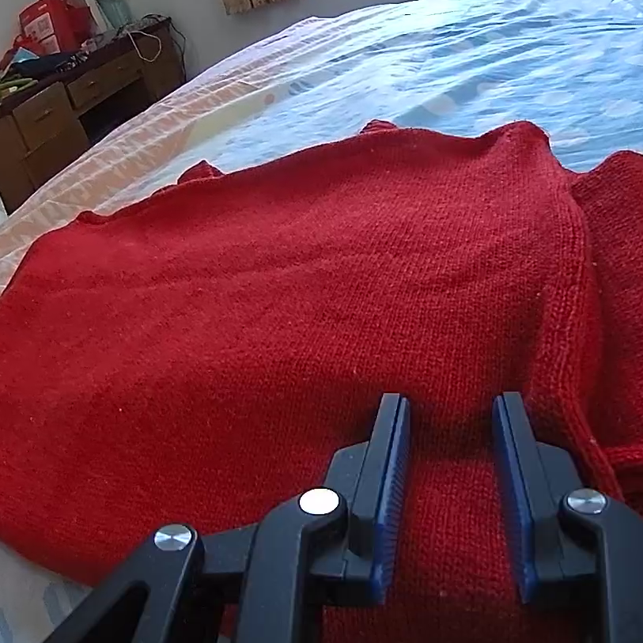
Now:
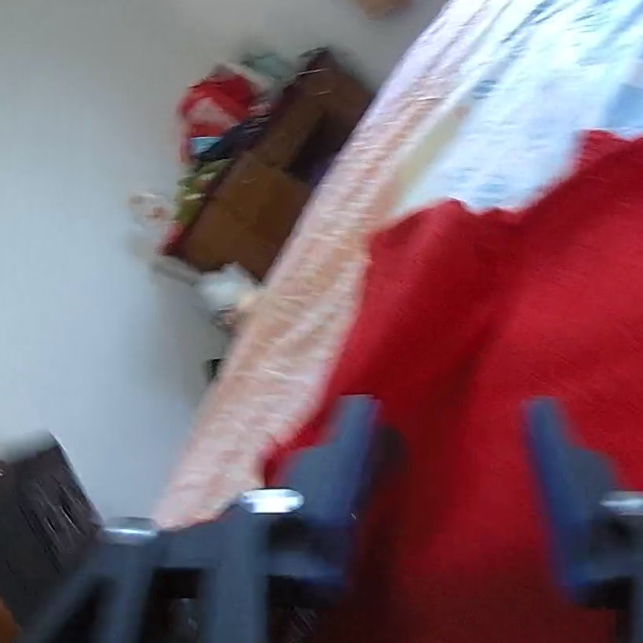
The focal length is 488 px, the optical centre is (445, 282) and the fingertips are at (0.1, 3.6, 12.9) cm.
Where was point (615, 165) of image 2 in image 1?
[387, 146]
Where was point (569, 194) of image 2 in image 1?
[338, 155]
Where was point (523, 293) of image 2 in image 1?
[271, 214]
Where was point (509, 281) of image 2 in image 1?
[258, 205]
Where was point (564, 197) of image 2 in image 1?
[333, 156]
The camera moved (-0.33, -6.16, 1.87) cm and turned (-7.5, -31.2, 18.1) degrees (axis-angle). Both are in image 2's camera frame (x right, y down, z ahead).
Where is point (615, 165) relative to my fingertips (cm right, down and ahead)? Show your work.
Same point in image 1: (387, 146)
Lens distortion: large, but it mostly cancels out here
With the camera's turn undone = (387, 146) rotated by (7.5, 31.2, -18.1) degrees = (608, 45)
Parallax in y = 45 - 165 = -120 px
Pixels from centre = 45 - 282 = -237 px
Depth = (focal length · move down - pixels from centre · move ahead) / parallax = (488 · (-6.16) - (-237) · 1.87) / (-120) = (-3006.08 - (-443.19)) / (-120) = -2562.89 / (-120) = 21.4 cm
Right of the camera ≈ 8.0 cm
Down from the camera ≈ -5.5 cm
From the fingertips = (right, down, depth) - fingertips = (8.0, -5.5, 21.4) - (0.1, 3.6, 12.9) = (7.9, -9.1, 8.5) cm
Between the fingers? no
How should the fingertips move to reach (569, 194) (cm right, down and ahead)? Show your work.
Same point in image 1: (338, 155)
Lens distortion: small
With the camera's turn undone = (338, 155) rotated by (7.5, 31.2, -18.1) degrees = (560, 81)
Parallax in y = 81 - 194 = -113 px
Pixels from centre = 81 - 282 = -201 px
Depth = (focal length · move down - pixels from centre · move ahead) / parallax = (488 · (-6.16) - (-201) · 1.87) / (-113) = (-3006.08 - (-375.87)) / (-113) = -2630.21 / (-113) = 23.3 cm
Right of the camera ≈ 6.1 cm
Down from the camera ≈ -4.4 cm
From the fingertips = (right, down, depth) - fingertips = (6.1, -4.4, 23.3) - (0.1, 3.6, 12.9) = (6.0, -8.0, 10.4) cm
Between the fingers? no
